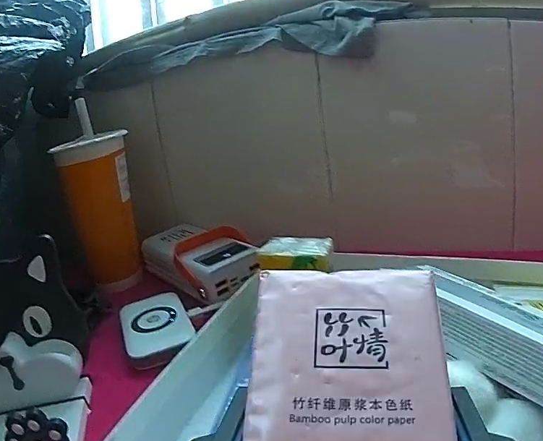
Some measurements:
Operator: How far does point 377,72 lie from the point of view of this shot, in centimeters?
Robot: Roughly 41.3 cm.
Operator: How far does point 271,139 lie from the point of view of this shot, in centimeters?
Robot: Roughly 46.8 cm.
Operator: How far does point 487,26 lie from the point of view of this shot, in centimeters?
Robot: Roughly 36.5 cm.
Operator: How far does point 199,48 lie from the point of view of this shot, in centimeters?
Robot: Roughly 45.0 cm.
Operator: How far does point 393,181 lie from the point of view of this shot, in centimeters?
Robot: Roughly 44.2 cm.
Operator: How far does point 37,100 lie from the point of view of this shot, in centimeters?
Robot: Roughly 47.4 cm.
